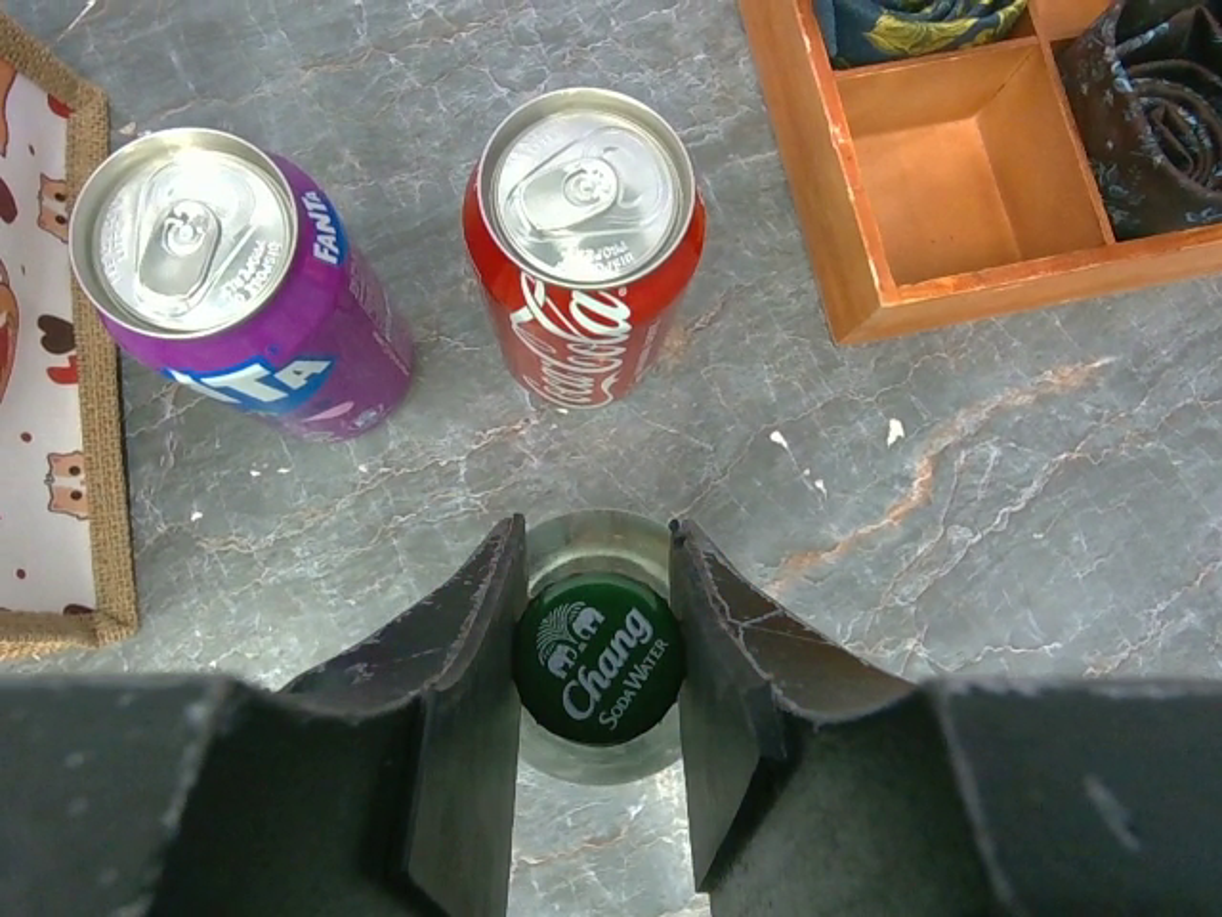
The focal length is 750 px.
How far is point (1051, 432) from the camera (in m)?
0.30
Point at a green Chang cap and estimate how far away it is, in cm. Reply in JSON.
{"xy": [594, 661], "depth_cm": 11.2}
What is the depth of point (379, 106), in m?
0.31
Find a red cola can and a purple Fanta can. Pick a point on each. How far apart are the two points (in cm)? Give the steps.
Red cola can: at (583, 237), depth ≈ 18.3 cm
Purple Fanta can: at (228, 285), depth ≈ 17.8 cm
Offset in the image plane ≈ 8.6 cm
Depth offset = 18.3 − 17.8 = 0.5 cm
Total distance = √(offset in the image plane² + depth offset²) = √(8.6² + 0.5²) = 8.6 cm
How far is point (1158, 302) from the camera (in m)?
0.31
